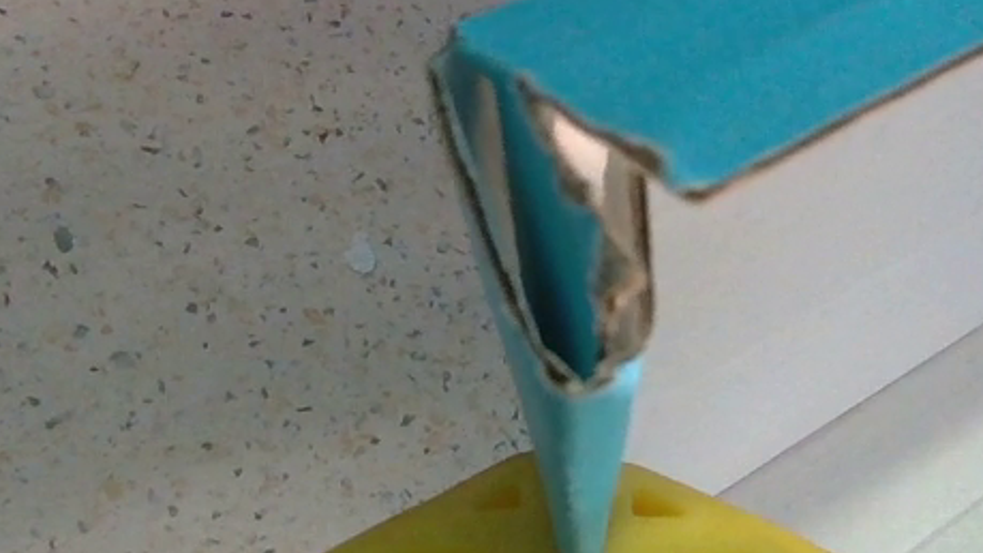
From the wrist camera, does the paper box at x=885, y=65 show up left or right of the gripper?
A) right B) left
A) right
